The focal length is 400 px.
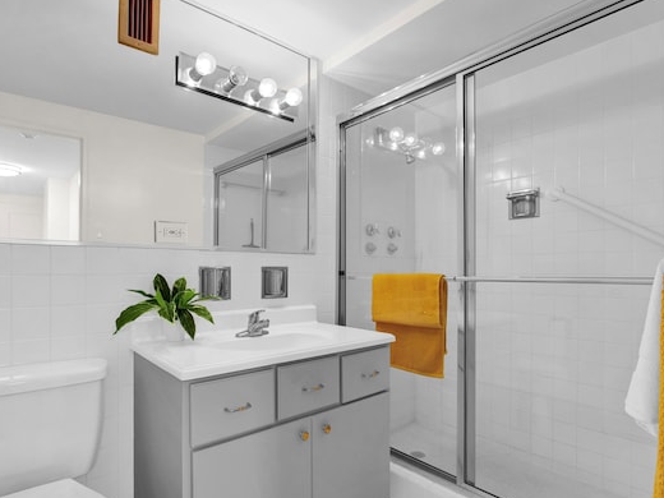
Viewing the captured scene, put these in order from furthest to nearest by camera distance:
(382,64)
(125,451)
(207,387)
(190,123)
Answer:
(382,64), (190,123), (125,451), (207,387)

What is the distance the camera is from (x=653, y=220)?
5.86 feet

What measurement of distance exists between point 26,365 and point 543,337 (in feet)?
7.17

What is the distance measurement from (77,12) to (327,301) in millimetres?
1673

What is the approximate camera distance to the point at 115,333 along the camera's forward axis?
54.1 inches

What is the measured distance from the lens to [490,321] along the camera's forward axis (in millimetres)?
1984

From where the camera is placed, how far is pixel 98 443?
123cm

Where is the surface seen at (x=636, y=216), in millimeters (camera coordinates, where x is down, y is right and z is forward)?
(-143, 1348, 1838)

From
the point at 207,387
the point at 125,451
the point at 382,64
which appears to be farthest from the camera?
the point at 382,64

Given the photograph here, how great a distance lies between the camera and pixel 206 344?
1.50 metres

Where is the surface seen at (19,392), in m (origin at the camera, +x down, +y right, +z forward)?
(0.42, -0.91, 1.10)

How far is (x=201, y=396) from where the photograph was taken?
43.8 inches

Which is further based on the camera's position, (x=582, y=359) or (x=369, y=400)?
(x=582, y=359)

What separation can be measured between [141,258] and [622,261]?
2.06 meters

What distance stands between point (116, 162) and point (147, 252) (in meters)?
0.36

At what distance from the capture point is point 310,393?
1.38 metres

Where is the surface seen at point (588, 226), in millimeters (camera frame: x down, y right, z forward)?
(-102, 1183, 1908)

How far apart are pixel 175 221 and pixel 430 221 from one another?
4.06 ft

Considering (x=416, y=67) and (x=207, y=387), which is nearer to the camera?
(x=207, y=387)

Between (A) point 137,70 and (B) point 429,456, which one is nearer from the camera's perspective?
(A) point 137,70

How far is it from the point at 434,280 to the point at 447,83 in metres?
0.90

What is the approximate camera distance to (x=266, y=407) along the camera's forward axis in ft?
4.13

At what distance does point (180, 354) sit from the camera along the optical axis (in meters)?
1.28
